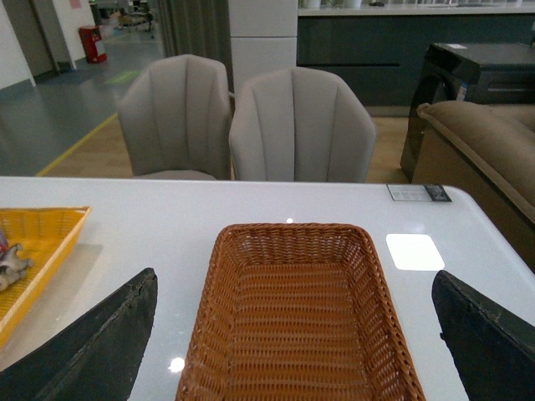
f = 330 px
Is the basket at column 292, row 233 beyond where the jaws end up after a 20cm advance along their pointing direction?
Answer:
yes
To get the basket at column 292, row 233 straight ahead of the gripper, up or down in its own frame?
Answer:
down
